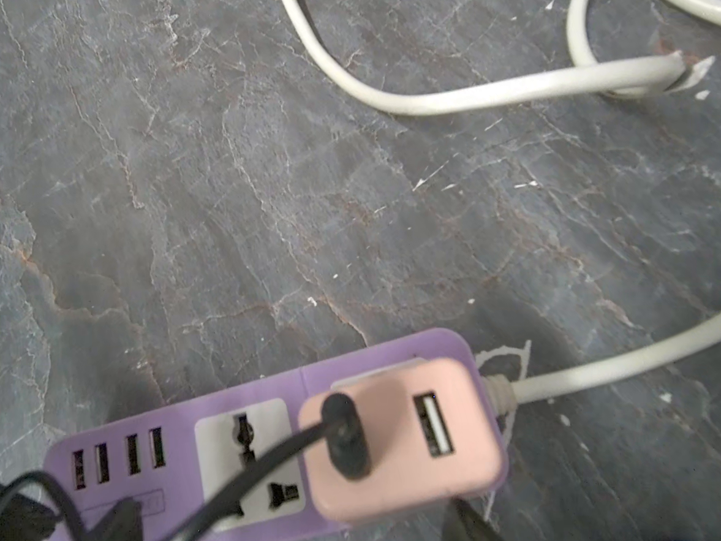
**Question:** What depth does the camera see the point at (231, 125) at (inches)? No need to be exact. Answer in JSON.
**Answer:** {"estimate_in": 8}

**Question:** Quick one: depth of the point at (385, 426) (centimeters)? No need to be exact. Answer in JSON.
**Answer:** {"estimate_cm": 9}

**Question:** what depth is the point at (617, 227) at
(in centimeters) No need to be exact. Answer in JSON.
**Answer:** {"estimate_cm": 18}

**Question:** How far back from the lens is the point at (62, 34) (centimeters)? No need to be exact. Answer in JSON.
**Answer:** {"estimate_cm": 23}

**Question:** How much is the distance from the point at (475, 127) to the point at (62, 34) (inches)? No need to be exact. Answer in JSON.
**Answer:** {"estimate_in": 10}

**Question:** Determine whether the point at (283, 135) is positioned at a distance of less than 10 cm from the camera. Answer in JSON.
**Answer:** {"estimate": false}

